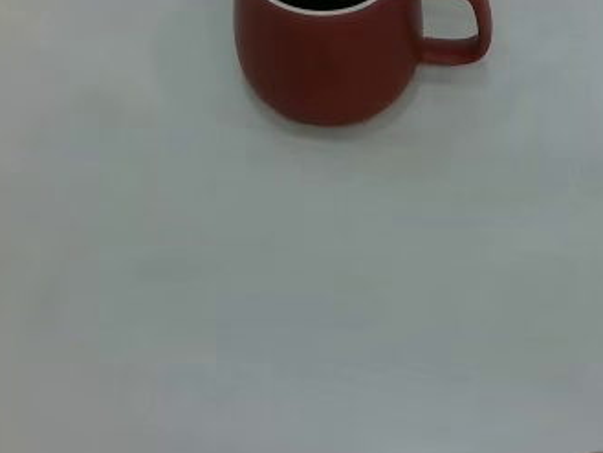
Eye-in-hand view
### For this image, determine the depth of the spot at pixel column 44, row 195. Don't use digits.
Fifty-five centimetres.

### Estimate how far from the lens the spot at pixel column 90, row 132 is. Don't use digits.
Fifty-seven centimetres.

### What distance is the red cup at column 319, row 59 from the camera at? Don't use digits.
Fifty-two centimetres.

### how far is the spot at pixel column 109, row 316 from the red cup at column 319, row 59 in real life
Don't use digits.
Fifteen centimetres.

